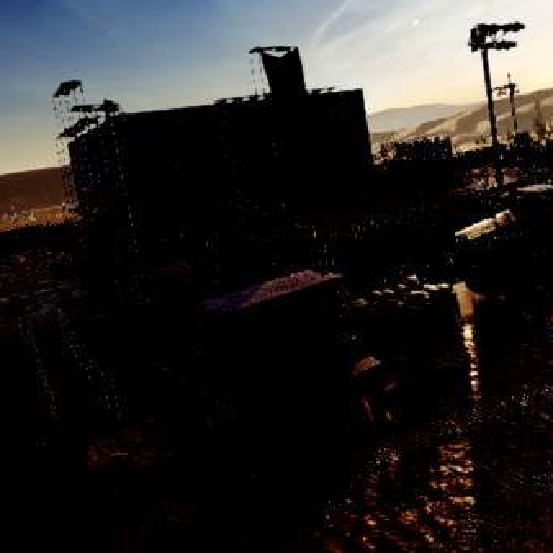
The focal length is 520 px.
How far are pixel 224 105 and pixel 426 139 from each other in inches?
1021

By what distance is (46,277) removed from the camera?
43358mm

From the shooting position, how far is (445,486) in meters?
11.6

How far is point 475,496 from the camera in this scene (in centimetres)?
1114

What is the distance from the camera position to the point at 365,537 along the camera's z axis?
1072cm

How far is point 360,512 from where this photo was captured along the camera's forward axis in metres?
11.4

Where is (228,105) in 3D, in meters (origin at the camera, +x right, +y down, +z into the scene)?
(-4.06, -15.01, 43.21)

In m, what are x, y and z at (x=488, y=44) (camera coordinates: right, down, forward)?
(9.25, -10.15, 20.93)

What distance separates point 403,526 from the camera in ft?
35.4

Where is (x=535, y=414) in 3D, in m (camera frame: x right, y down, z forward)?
(6.37, 3.19, 13.30)

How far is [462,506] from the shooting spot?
1096cm

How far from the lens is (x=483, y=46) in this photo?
21063mm

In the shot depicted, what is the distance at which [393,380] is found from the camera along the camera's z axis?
50.8 ft
